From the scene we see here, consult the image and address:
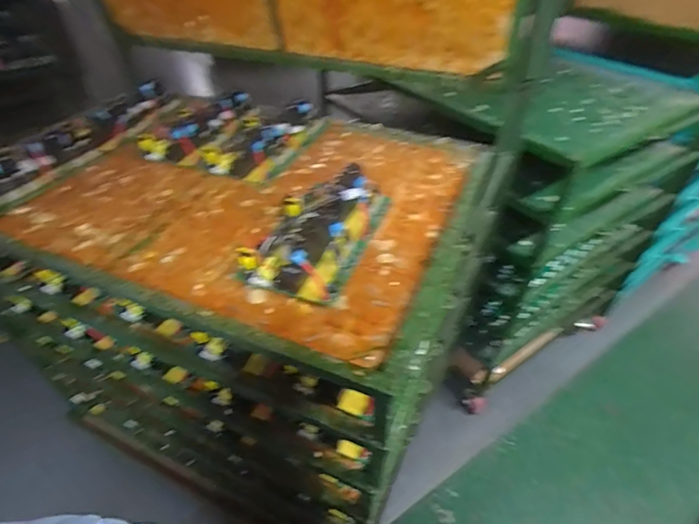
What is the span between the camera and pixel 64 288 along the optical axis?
68.1 cm

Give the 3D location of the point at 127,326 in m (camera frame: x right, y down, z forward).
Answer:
(-0.335, 0.098, 0.631)

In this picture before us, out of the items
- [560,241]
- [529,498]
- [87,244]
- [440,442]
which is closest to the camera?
[87,244]

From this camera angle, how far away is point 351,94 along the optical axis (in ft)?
4.64

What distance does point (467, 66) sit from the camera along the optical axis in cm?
71.7

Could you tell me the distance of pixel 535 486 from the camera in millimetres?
1080

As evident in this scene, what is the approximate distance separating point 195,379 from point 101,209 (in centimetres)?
30.7

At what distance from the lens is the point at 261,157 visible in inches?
29.12

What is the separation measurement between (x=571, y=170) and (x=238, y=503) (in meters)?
0.99

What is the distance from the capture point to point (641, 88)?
1.06 m

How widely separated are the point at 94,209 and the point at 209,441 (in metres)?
0.48

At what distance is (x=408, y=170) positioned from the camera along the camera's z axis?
2.446 ft

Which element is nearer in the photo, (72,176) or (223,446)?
(72,176)

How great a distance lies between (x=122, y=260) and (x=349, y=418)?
1.204 ft

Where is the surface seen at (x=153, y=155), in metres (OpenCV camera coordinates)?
(-0.358, -0.196, 0.764)

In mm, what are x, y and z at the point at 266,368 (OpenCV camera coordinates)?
(-110, 142, 554)

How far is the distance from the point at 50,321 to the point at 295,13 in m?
0.75

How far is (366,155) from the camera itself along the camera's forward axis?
0.78 m

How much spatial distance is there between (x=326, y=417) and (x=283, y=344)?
0.13 meters

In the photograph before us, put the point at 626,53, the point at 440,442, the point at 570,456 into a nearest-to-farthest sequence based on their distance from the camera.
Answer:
1. the point at 570,456
2. the point at 440,442
3. the point at 626,53

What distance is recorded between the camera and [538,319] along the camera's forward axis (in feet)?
3.85

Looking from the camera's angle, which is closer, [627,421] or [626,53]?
[627,421]

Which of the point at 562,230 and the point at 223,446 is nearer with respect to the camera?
the point at 223,446
